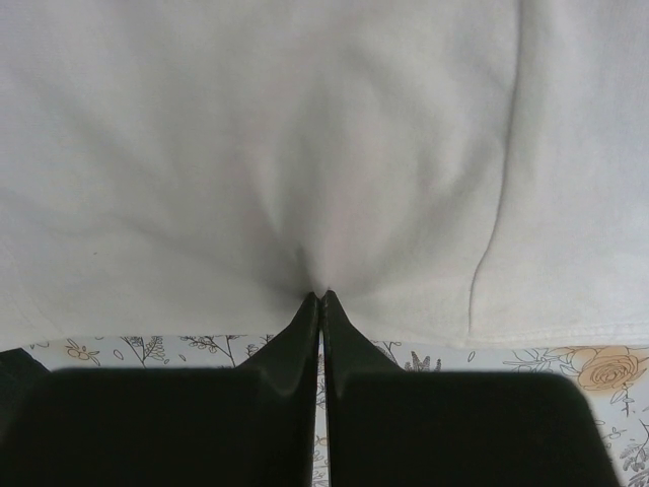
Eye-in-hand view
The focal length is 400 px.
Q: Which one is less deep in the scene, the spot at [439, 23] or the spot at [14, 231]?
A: The spot at [439, 23]
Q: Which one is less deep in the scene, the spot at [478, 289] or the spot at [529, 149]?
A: The spot at [529, 149]
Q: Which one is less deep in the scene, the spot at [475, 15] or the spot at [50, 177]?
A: The spot at [475, 15]
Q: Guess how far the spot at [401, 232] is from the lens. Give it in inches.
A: 5.3 inches
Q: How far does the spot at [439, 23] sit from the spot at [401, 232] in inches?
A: 2.4 inches
